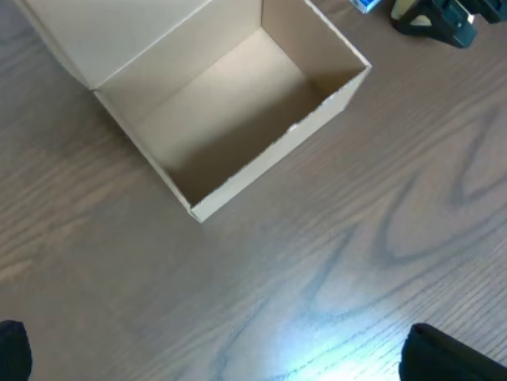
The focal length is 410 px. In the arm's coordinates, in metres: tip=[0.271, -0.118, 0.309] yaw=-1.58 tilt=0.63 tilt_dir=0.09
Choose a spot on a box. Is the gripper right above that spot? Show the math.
Box: pixel (221, 69)
Going straight down, the gripper lands at: (230, 288)
Offset right in the image ≈ -0.011 m
Offset up in the image ≈ 0.234 m
Image right, in the arm's axes = (cos(yaw), sin(yaw)) = (cos(-1.58), sin(-1.58)) = (-0.009, -1.000)
Image up, in the arm's axes = (-sin(yaw), cos(yaw)) = (1.000, -0.009)
Move = offset right × image right + offset up × image up = -0.011 × (-0.009, -1.000) + 0.234 × (1.000, -0.009) = (0.234, 0.009) m
New position = tip + move = (0.271, -0.118) + (0.234, 0.009) = (0.505, -0.109) m
Length of the move = √(0.234² + 0.009²) = 0.234 m
Lined up (within 0.02 m)? 0.234 ≥ 0.02, so no
